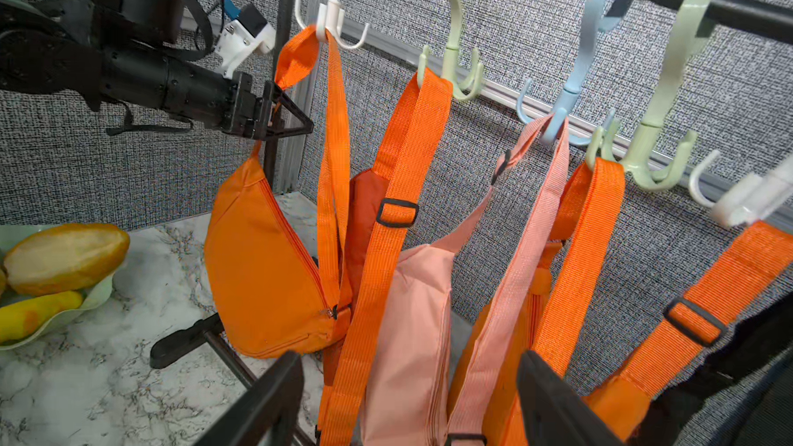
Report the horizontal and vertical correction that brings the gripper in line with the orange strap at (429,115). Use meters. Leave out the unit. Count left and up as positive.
-0.014, 0.029
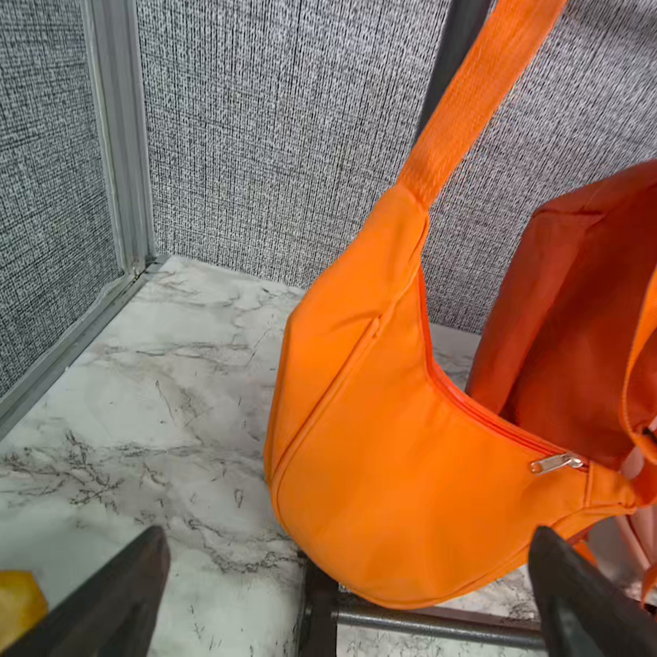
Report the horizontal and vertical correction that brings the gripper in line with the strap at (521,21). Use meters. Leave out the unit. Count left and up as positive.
-0.060, 0.120
